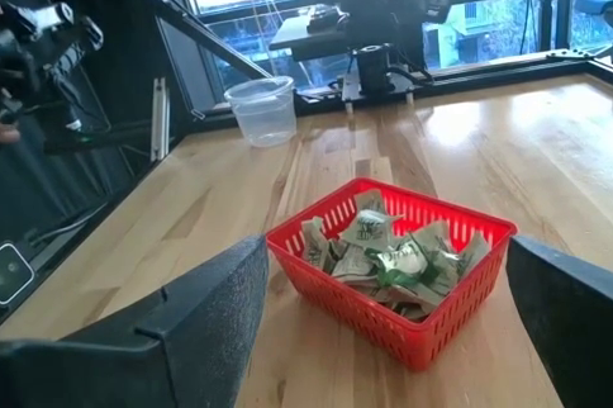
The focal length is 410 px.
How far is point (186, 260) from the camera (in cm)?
40.5
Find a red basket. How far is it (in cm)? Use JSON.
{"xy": [413, 340], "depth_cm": 22.9}
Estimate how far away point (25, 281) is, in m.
0.379
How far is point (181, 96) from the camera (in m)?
0.741
